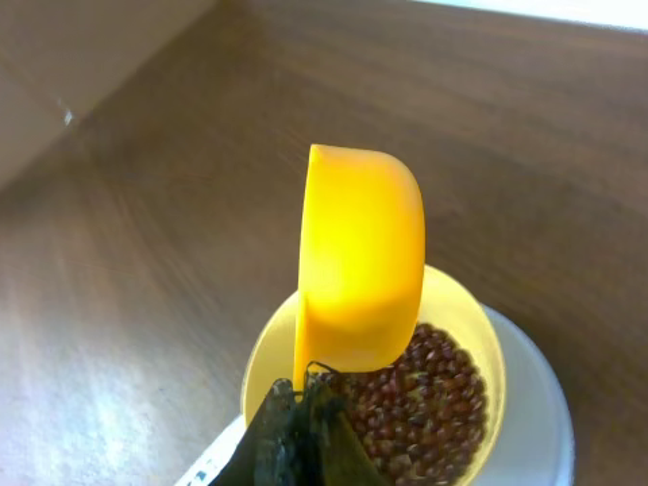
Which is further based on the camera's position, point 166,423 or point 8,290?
point 8,290

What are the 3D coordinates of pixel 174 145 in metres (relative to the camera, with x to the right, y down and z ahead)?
(-0.198, -0.130, 0.572)

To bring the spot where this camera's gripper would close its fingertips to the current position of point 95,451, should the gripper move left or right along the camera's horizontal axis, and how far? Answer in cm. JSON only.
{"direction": "left", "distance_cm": 17.9}

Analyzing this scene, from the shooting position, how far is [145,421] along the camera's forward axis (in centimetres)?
33.5

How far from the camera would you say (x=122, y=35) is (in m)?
0.759

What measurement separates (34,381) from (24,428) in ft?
0.158

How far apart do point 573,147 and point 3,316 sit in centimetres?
62.5

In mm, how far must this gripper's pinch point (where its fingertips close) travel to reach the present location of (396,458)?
131

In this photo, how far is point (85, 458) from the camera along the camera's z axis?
13.43 inches

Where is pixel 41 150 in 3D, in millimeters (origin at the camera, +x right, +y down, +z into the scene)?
(-517, -169, 774)

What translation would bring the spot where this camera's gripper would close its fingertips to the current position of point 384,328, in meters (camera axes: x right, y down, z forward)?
(0.019, -0.014, 0.013)

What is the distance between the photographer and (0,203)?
0.733 m

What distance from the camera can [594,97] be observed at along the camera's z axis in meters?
0.329

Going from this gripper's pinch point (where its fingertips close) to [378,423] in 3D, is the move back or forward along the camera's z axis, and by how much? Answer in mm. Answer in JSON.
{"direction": "forward", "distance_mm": 120}

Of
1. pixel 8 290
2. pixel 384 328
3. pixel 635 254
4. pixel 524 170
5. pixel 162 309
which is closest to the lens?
pixel 384 328

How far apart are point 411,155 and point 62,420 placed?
0.383 m

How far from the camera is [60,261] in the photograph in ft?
1.744

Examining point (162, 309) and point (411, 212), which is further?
point (162, 309)

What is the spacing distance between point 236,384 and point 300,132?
266 millimetres

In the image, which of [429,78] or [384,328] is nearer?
[384,328]

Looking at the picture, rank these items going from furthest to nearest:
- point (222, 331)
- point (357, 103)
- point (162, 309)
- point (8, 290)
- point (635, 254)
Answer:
1. point (8, 290)
2. point (357, 103)
3. point (162, 309)
4. point (222, 331)
5. point (635, 254)

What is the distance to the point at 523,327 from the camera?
0.849 ft

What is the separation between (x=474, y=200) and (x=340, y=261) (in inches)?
9.61

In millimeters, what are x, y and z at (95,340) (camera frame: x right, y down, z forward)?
(-223, 95, 416)

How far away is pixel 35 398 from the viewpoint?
0.407 metres

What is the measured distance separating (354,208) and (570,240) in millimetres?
220

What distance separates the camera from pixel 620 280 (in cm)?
25.1
